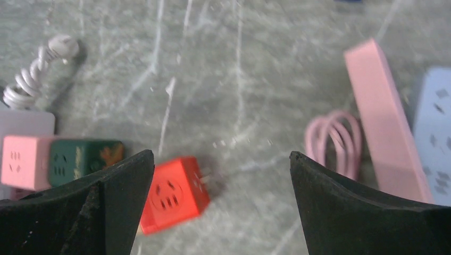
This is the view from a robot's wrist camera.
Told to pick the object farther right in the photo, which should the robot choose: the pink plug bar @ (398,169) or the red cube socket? the pink plug bar
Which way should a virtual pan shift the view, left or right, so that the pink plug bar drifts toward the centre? right
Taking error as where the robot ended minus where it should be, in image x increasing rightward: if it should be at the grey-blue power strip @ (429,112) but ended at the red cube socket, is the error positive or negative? negative
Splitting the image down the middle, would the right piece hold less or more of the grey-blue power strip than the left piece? more
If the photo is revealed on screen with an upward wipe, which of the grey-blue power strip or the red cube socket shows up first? the red cube socket
